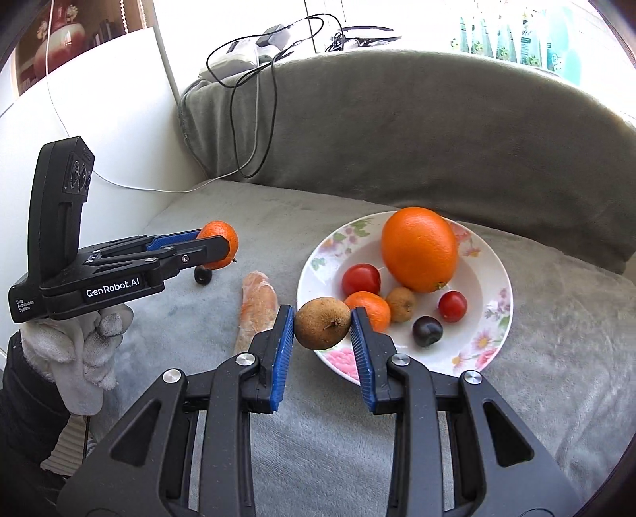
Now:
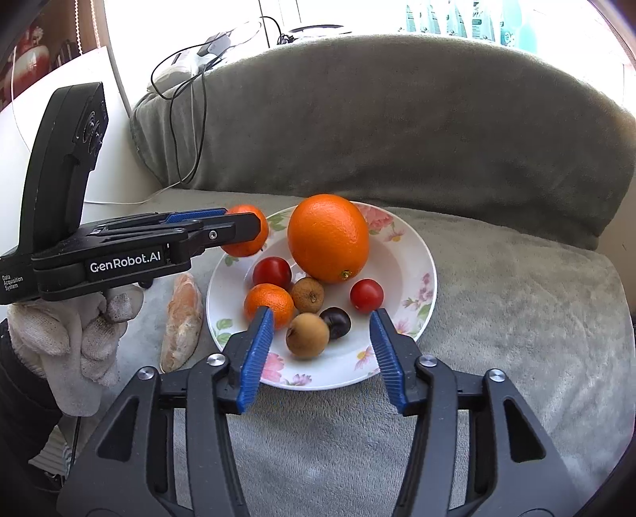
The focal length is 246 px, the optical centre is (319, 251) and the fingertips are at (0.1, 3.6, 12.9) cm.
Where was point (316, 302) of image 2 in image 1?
[410, 311]
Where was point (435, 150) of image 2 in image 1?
[503, 173]
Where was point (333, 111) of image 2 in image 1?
[414, 123]
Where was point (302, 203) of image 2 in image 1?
[396, 214]
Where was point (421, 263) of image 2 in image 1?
[499, 279]
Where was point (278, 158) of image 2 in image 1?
[349, 161]
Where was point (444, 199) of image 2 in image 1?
[504, 218]
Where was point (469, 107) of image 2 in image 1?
[537, 137]
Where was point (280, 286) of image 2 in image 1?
[377, 294]
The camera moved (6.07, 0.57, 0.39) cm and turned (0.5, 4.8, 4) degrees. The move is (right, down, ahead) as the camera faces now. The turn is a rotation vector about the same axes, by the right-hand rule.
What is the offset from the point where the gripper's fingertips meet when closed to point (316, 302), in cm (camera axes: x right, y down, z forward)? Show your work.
In image 1: (410, 311)
Lens distortion: too large to triangulate
Estimated depth ≈ 17.6 cm
Right of the camera = (x − centre x) × depth / focal length = (316 − 319) × 17.6 / 246 = -0.2 cm
Down from the camera = (y − centre y) × depth / focal length = (302 − 251) × 17.6 / 246 = 3.6 cm
From the fingertips = (right, down, depth) − fingertips = (-0.2, 3.6, 17.6) − (0.1, 3.6, 12.9) = (-0.3, 0.0, 4.7) cm
Between the fingers? no
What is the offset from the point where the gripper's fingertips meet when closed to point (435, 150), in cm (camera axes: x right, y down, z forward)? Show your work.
In image 1: (503, 173)
Lens distortion: too large to triangulate
Estimated depth ≈ 22.2 cm
Right of the camera ≈ 12.2 cm
Down from the camera ≈ -10.5 cm
From the fingertips = (right, down, depth) − fingertips = (12.2, -10.5, 22.2) − (0.1, 3.6, 12.9) = (12.1, -14.1, 9.3) cm
Between the fingers? no
